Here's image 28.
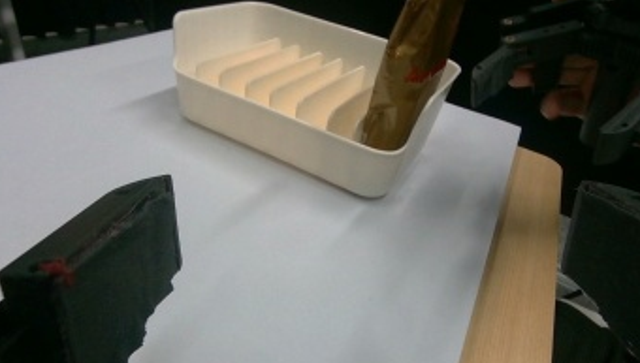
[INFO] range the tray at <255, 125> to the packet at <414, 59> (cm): 13.9
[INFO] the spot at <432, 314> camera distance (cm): 24.5
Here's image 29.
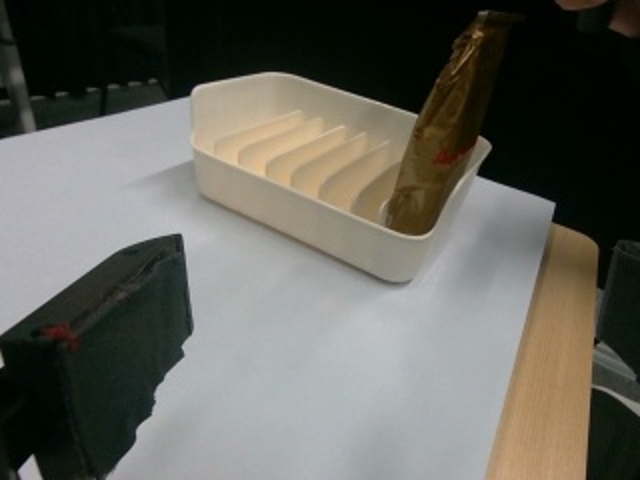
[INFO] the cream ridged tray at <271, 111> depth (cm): 45.2
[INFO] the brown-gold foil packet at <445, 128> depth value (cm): 27.7
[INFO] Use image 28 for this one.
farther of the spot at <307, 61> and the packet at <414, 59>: spot at <307, 61>
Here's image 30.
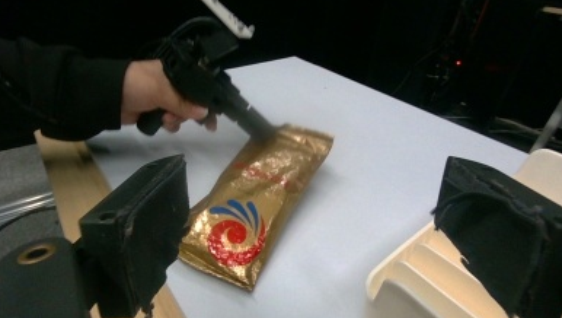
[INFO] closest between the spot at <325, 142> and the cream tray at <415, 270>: cream tray at <415, 270>
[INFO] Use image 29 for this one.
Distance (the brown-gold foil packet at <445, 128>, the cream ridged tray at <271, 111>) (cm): 22.6
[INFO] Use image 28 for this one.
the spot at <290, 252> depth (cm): 26.9
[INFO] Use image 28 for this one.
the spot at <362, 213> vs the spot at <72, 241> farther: spot at <362, 213>
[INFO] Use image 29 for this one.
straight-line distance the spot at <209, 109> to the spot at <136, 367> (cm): 34.8
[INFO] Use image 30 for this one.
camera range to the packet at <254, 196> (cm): 30.2
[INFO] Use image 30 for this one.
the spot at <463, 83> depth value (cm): 196.6
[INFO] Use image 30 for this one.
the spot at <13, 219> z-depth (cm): 110.5
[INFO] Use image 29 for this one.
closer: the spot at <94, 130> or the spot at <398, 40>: spot at <94, 130>
